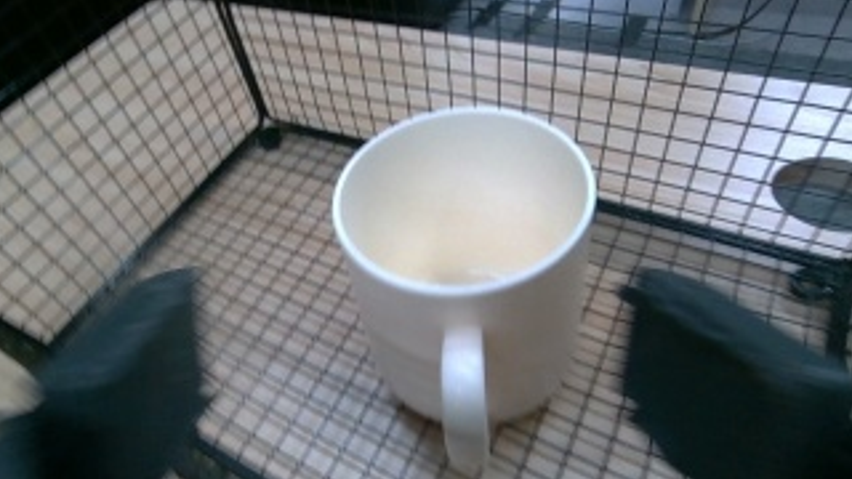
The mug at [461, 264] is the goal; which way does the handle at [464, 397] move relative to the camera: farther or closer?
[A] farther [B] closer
A

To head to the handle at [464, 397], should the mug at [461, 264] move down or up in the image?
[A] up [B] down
B

